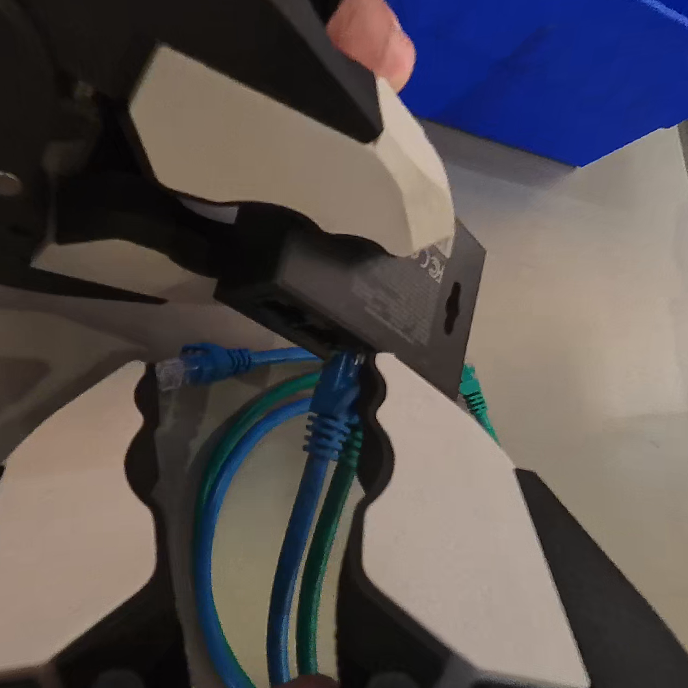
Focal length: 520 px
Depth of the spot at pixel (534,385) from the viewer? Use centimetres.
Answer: ~32.3 cm
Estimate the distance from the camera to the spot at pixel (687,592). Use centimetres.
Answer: ~34.7 cm
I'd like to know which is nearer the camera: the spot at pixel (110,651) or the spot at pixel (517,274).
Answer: The spot at pixel (110,651)
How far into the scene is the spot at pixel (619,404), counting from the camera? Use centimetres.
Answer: ~36.2 cm
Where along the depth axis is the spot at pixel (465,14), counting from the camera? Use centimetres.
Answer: ~25.7 cm
